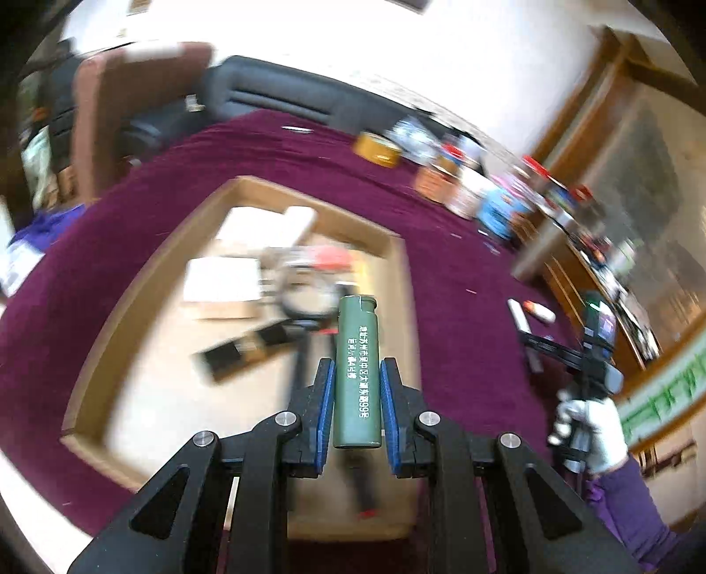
Locate a wooden tray with one point. Answer "skip" if you can't see it.
column 132, row 304
Where in the image do you see a green lighter, and how far from the camera (in inches)? Answer "skip" if you can't see it.
column 357, row 373, 4 inches
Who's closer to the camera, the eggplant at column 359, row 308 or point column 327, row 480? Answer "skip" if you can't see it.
skip
closer one? the maroon-covered bench at column 450, row 282 / point column 279, row 389
Answer "skip" if you can't see it.
Between point column 279, row 389 and the maroon-covered bench at column 450, row 282, the nearer to the camera turns out to be point column 279, row 389.
distance from camera to point column 147, row 282? A rough figure will do.
Along the camera's viewing axis, point column 147, row 282 is 6 inches out.
the depth at point column 412, row 261? A rough figure will do.
The camera depth at point column 412, row 261 is 14 inches.
